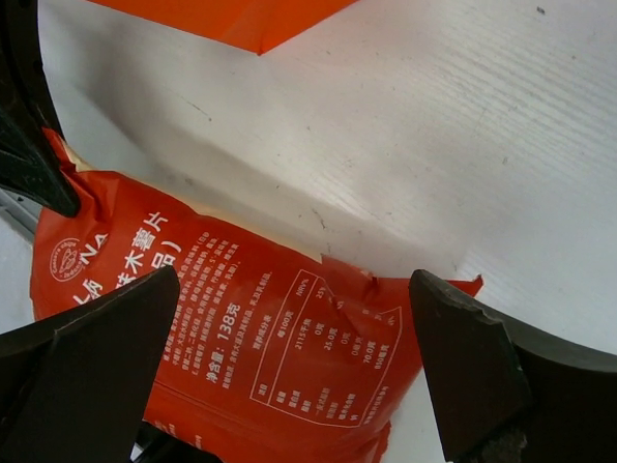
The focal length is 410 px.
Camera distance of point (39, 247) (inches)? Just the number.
9.4
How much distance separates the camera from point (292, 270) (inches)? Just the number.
7.5
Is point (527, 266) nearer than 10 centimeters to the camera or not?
No.
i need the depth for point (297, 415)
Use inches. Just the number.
7.4
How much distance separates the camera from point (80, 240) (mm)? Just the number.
222
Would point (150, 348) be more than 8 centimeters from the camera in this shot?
Yes.
